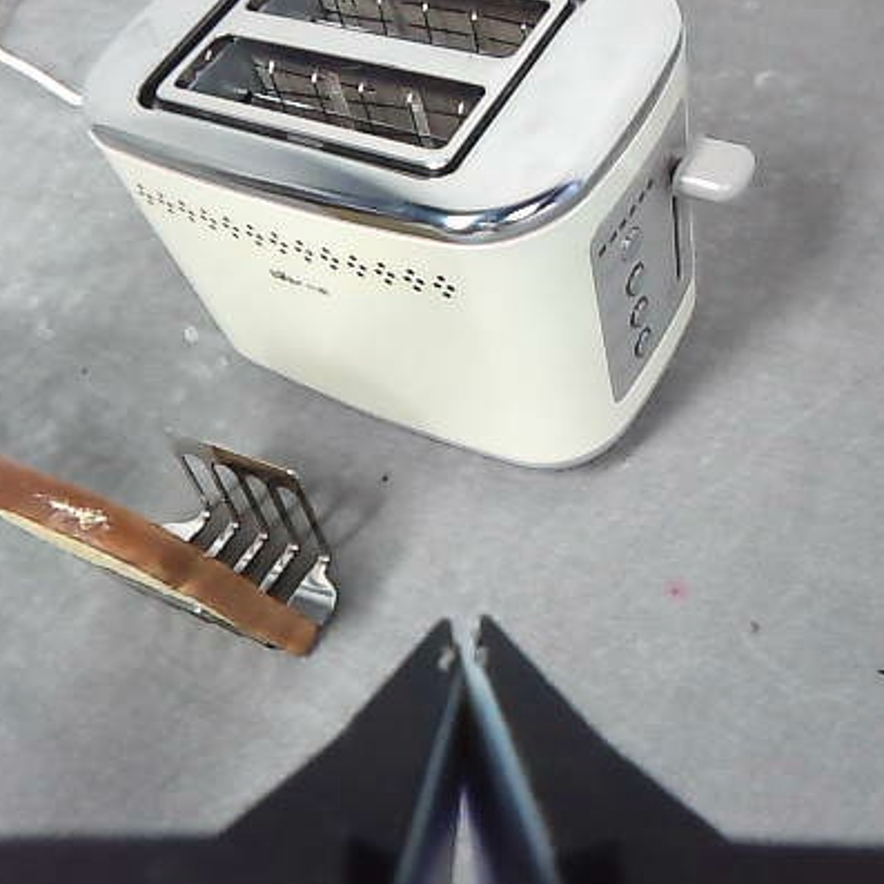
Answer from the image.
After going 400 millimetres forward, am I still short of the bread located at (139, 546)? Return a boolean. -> False
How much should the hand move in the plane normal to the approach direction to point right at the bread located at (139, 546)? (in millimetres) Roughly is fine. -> left 118, down 92
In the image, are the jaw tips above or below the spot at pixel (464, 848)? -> Above
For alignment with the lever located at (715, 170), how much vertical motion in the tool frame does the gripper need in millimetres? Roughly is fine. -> up 32
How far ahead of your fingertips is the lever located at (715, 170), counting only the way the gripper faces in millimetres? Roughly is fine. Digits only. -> 303
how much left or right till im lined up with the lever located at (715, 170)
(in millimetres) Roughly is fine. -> right 98
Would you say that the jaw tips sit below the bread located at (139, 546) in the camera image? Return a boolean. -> True
